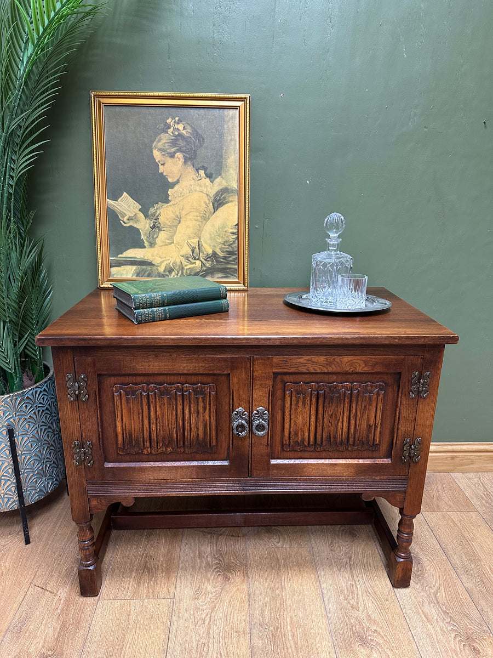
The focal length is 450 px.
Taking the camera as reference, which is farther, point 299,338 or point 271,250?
point 271,250

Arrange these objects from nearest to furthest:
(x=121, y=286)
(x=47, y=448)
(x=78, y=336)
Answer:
1. (x=78, y=336)
2. (x=121, y=286)
3. (x=47, y=448)

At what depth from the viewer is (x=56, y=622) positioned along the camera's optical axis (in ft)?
4.58

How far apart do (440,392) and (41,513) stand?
1.83 m

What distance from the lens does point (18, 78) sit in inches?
58.7

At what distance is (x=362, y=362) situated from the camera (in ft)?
4.44

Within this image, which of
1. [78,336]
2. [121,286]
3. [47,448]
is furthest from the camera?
[47,448]

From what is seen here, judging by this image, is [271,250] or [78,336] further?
[271,250]

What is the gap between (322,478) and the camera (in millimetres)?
1466

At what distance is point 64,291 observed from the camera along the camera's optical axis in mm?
1886

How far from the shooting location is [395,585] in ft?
5.08

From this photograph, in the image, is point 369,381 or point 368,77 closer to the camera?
point 369,381

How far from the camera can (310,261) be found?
74.4 inches

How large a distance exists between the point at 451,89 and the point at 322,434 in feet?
4.67

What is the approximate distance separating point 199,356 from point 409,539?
950mm

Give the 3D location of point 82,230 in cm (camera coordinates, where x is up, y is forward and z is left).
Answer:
(40, 182, 66)

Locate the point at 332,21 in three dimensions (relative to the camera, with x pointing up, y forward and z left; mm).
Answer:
(1141, 1672, -318)

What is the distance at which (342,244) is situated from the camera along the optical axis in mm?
1879

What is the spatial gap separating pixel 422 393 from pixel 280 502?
894 millimetres

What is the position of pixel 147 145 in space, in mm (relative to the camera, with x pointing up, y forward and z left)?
(696, 1708, 375)

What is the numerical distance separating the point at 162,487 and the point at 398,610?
86cm

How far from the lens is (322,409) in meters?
1.41

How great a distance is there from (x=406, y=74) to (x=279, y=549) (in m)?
1.88
